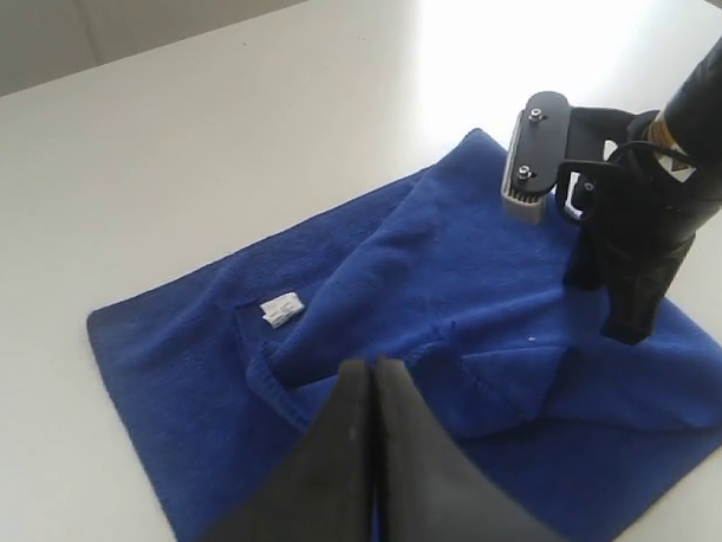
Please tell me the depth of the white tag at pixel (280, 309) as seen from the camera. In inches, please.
The white tag at pixel (280, 309) has a depth from the camera of 16.0in.
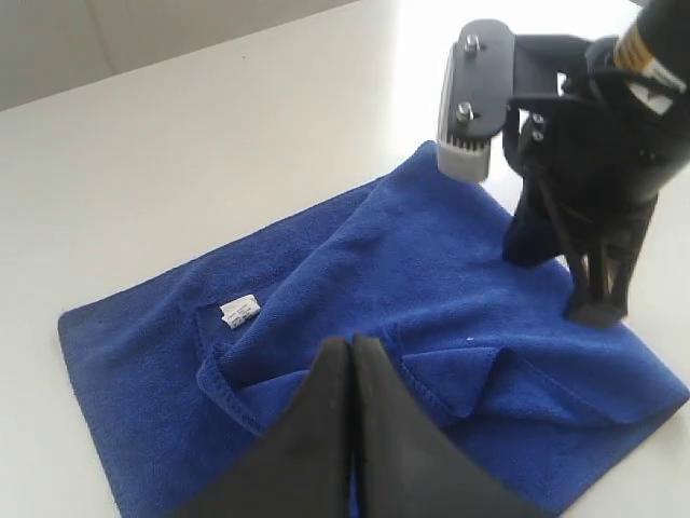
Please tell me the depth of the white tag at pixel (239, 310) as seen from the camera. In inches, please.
The white tag at pixel (239, 310) has a depth from the camera of 15.7in.
